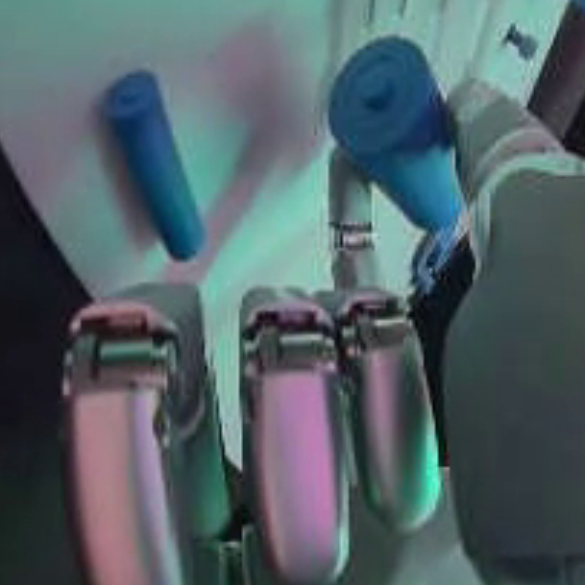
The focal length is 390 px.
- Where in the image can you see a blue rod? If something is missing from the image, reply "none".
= column 151, row 162
